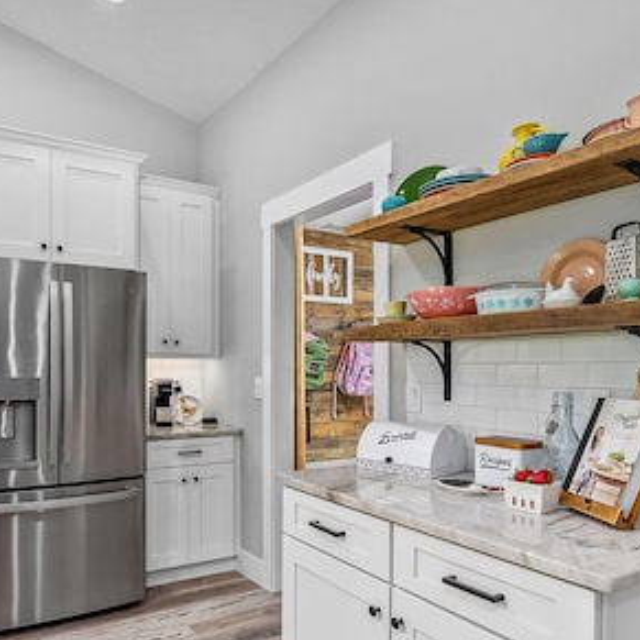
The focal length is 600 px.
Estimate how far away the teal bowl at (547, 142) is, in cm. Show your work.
Endpoints: (522, 143), (564, 142)
True span ≈ 10.8 cm
Span in pixels = sqrt((564 - 522)^2 + (143 - 142)^2) = 42 px
Depth = focal length * true span / span in pixels = 600 * 10.8 / 42 = 154.3 cm
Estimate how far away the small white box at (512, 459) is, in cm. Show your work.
Endpoints: (473, 460), (547, 460)
True span ≈ 21.6 cm
Span in pixels = 547 - 473 = 74 px
Depth = focal length * true span / span in pixels = 600 * 21.6 / 74 = 175.1 cm
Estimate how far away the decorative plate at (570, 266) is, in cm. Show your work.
Endpoints: (540, 272), (604, 272)
True span ≈ 18.0 cm
Span in pixels = 604 - 540 = 64 px
Depth = focal length * true span / span in pixels = 600 * 18.0 / 64 = 168.8 cm
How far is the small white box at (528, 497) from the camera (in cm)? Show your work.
Endpoints: (504, 497), (559, 499)
True span ≈ 13.8 cm
Span in pixels = sqrt((559 - 504)^2 + (499 - 497)^2) = 55 px
Depth = focal length * true span / span in pixels = 600 * 13.8 / 55 = 150.5 cm
